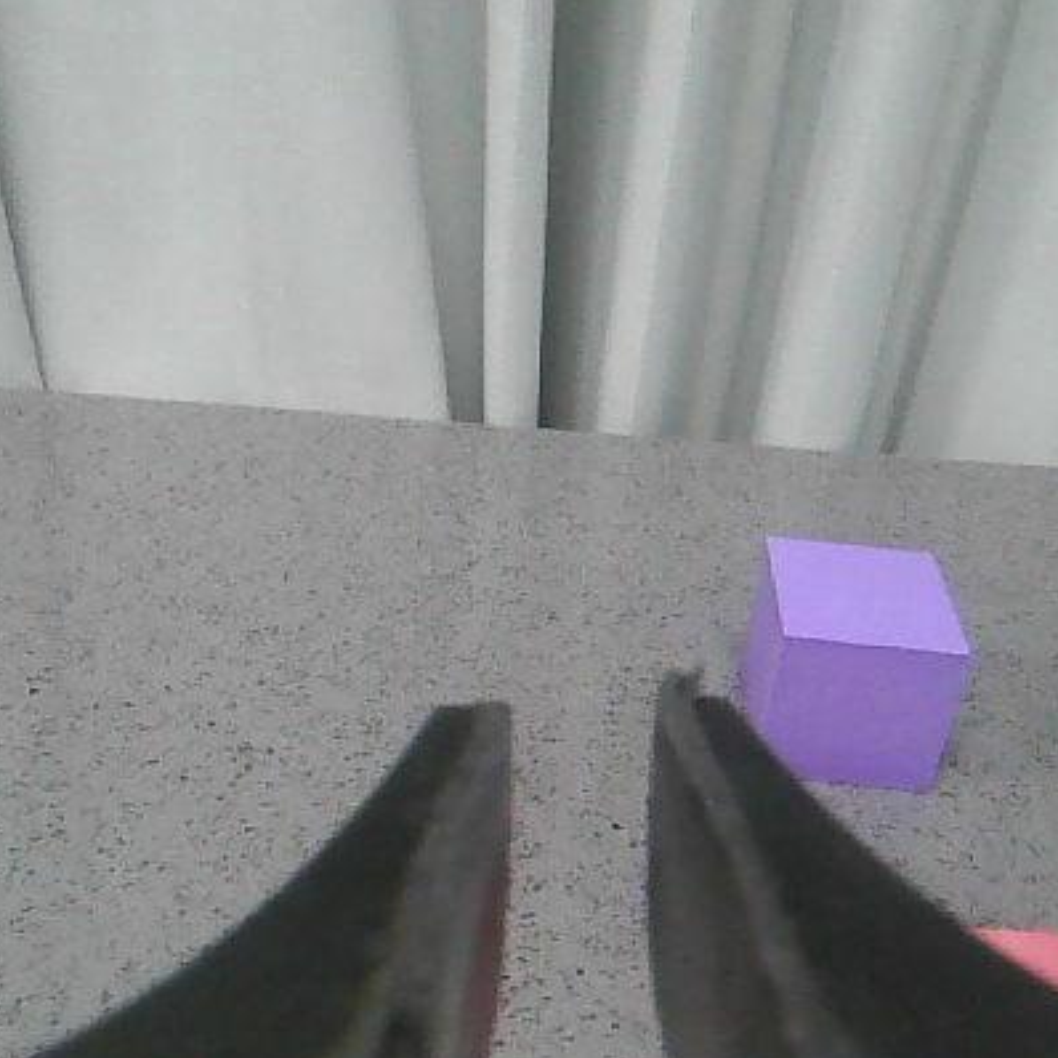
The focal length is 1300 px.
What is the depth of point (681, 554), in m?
0.568
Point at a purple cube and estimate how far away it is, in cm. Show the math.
Pixel: (857, 660)
Opposite edges: (844, 780), (868, 547)
Span in pixels = √((868 - 844)² + (780 - 547)²) = 234 px
Actual span ≈ 8.2 cm
Distance from the camera = focal length · actual span / span in pixels = 1300 · 8.2 / 234 = 45.6 cm
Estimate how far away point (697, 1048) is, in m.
0.094
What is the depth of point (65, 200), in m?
0.610
